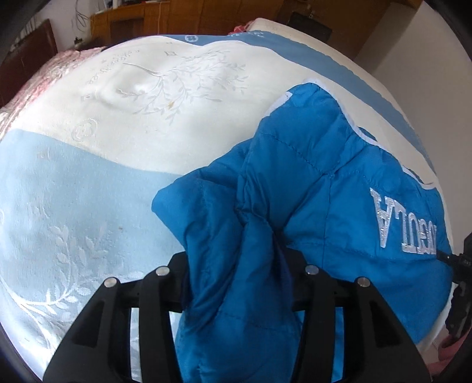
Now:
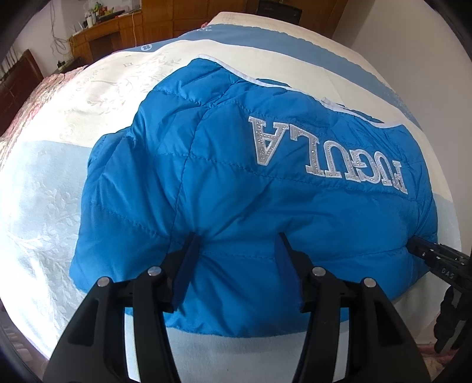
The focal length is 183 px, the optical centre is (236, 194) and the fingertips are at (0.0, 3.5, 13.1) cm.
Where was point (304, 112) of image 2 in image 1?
[399, 183]
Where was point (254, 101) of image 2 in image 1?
[371, 168]
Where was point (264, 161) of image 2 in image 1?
[383, 243]
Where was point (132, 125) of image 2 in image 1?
[244, 187]
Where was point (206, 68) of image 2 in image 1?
[330, 115]
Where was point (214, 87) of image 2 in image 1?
[338, 147]
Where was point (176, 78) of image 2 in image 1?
[296, 125]
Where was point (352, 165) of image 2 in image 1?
[420, 237]
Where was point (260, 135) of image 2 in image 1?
[379, 212]
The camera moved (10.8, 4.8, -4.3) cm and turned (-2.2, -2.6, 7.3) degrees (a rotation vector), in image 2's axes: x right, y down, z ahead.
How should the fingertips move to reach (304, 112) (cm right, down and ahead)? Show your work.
In image 1: (399, 183)
Lens distortion: too large to triangulate
Depth ~ 17.8 cm
Right of the camera ~ 7.5 cm
Down from the camera ~ -9.1 cm
Offset = (right, down, depth) - fingertips = (7.5, -9.1, 17.8) - (0.0, 3.5, 13.1) = (7.5, -12.6, 4.7) cm
Between the fingers? no
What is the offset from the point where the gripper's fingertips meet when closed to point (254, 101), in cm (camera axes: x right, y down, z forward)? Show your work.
In image 1: (371, 168)
Lens distortion: too large to triangulate
Depth ~ 17.0 cm
Right of the camera ~ 1.9 cm
Down from the camera ~ -9.6 cm
Offset = (right, down, depth) - fingertips = (1.9, -9.6, 17.0) - (0.0, 3.5, 13.1) = (1.9, -13.1, 3.9) cm
Between the fingers? no
